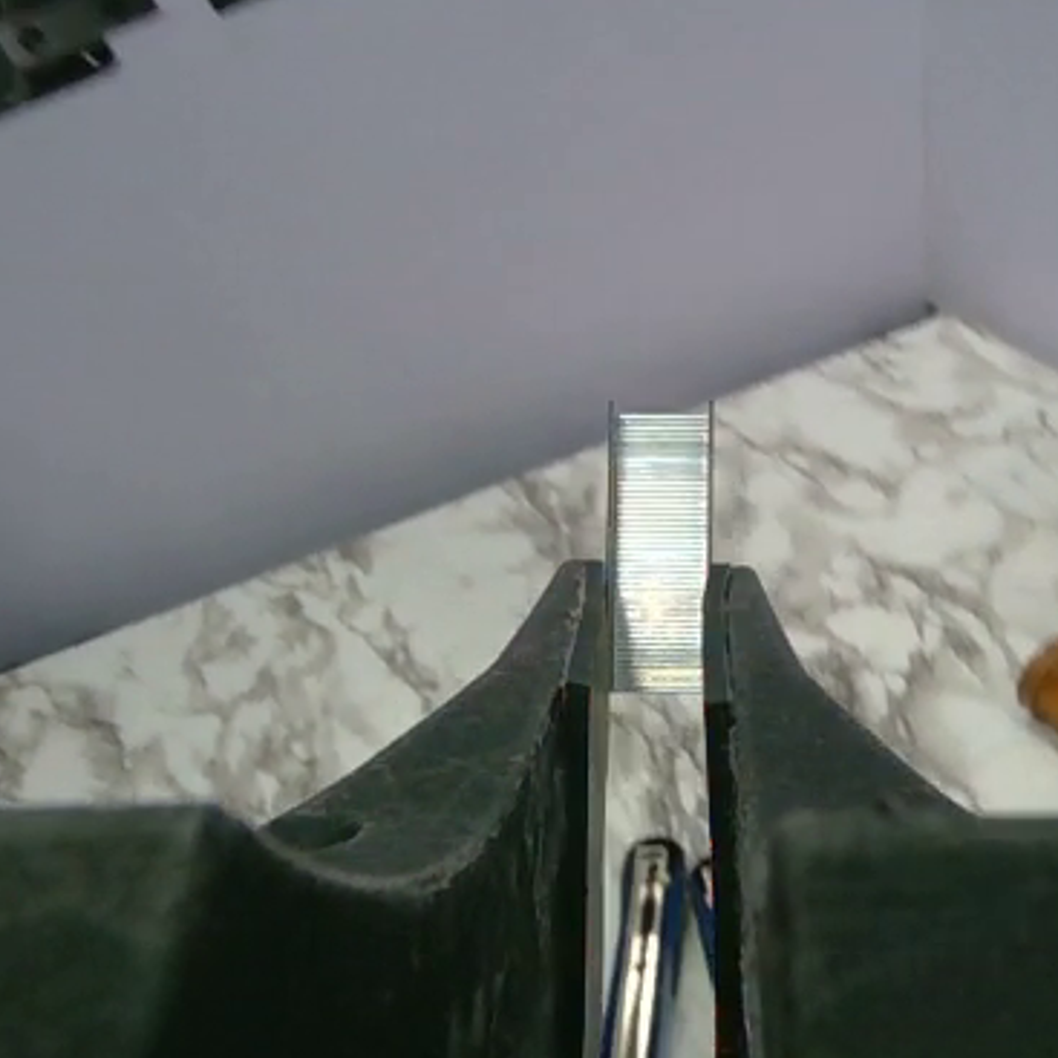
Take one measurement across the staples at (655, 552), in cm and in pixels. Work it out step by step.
Physical span ≈ 1.1 cm
Edge pixels: (610, 551), (708, 555)
Span in pixels = √((708 - 610)² + (555 - 551)²) = 98 px
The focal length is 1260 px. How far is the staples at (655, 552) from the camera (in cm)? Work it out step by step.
Distance from the camera = focal length · physical span / span in pixels = 1260 · 1.1 / 98 = 14.1 cm
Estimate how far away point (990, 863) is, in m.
0.033
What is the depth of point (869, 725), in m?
0.632
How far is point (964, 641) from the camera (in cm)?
67.3
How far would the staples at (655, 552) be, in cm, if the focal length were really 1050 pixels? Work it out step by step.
Distance from the camera = focal length · physical span / span in pixels = 1050 · 1.1 / 98 = 11.8 cm
